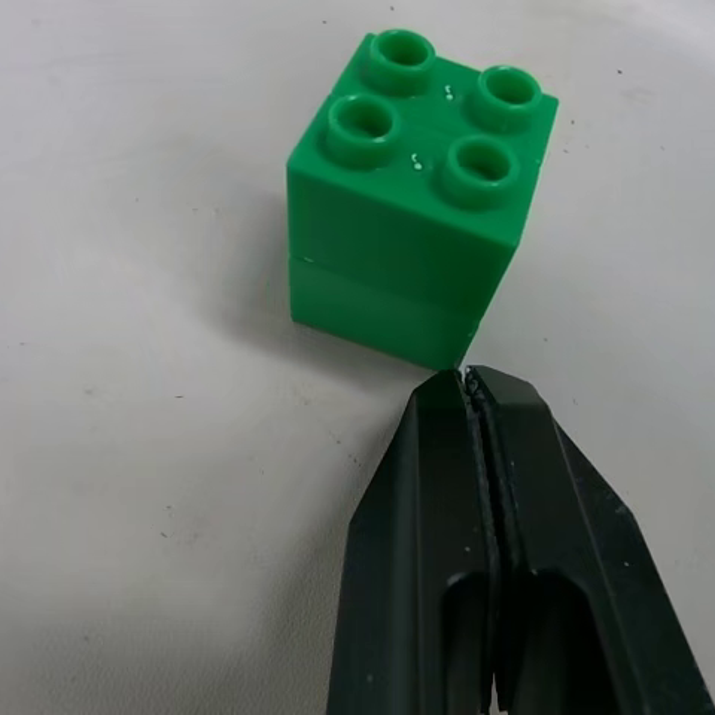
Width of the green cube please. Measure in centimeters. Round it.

3

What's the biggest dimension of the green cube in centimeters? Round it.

5

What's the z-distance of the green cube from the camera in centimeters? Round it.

8

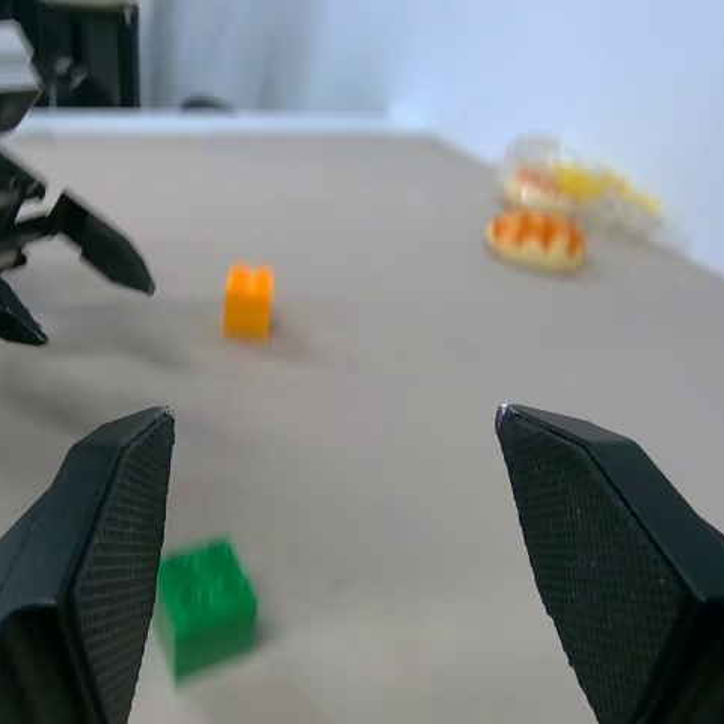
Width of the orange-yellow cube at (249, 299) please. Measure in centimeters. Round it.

3

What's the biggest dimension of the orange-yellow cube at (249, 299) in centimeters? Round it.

5

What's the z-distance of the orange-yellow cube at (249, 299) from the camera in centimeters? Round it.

39

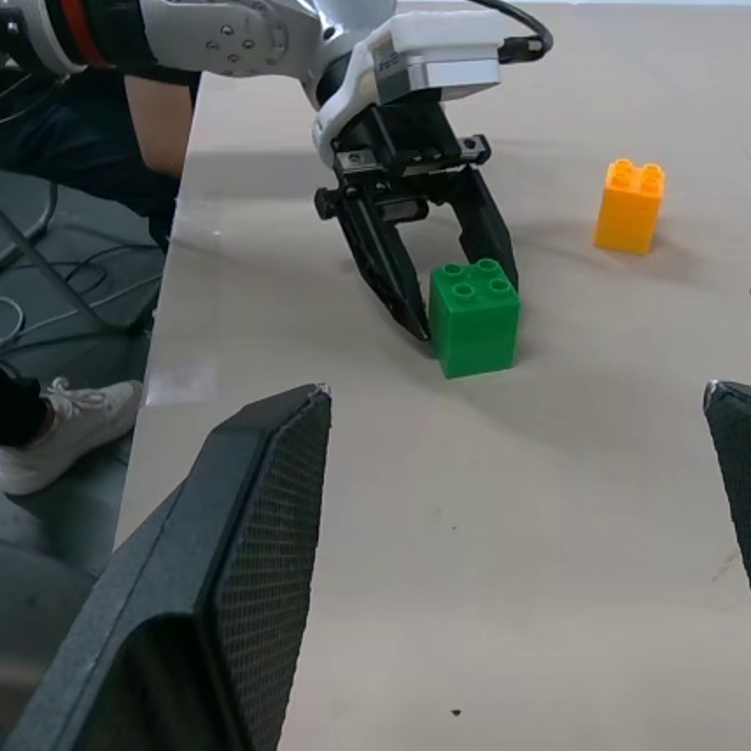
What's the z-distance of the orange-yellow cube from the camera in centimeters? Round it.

36

